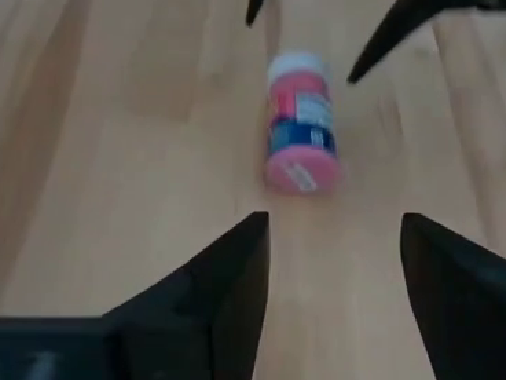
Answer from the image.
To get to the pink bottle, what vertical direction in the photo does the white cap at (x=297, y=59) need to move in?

down

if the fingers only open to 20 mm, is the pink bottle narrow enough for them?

nope

